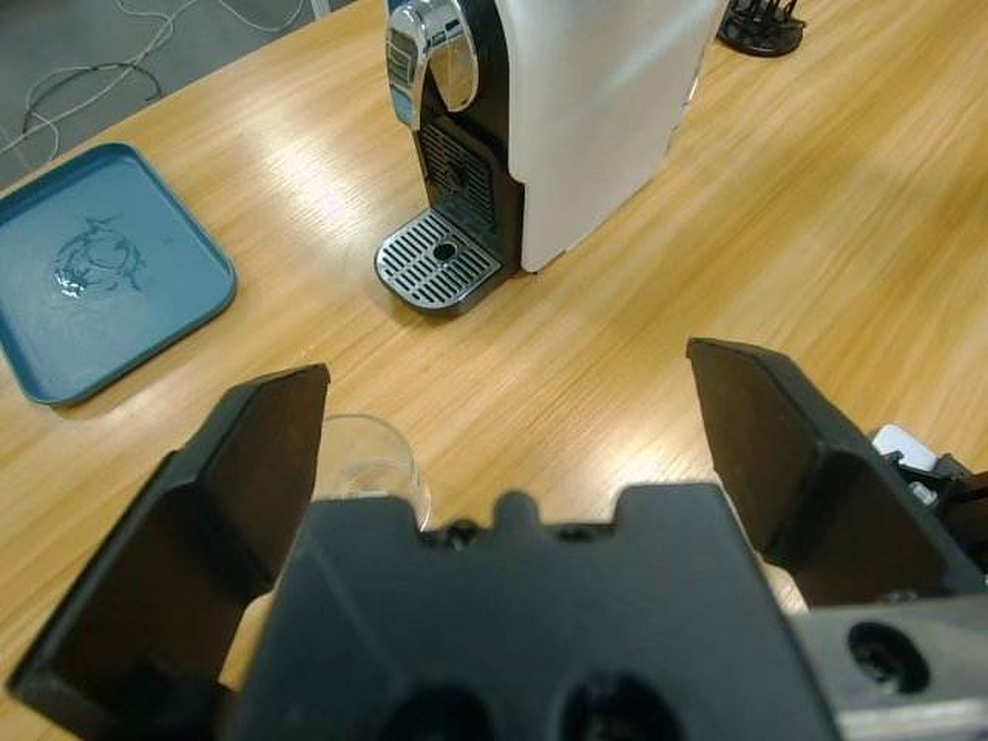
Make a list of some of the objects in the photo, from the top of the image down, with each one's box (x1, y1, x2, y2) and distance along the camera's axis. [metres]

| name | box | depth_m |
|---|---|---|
| white coffee machine | [375, 0, 727, 316] | 0.248 |
| white cable | [0, 0, 304, 167] | 1.721 |
| blue tray | [0, 144, 236, 404] | 0.375 |
| black plastic part | [689, 340, 986, 605] | 0.076 |
| black plastic part | [8, 366, 329, 741] | 0.062 |
| clear glass cup | [313, 414, 431, 528] | 0.322 |
| black plastic part | [225, 485, 838, 741] | 0.044 |

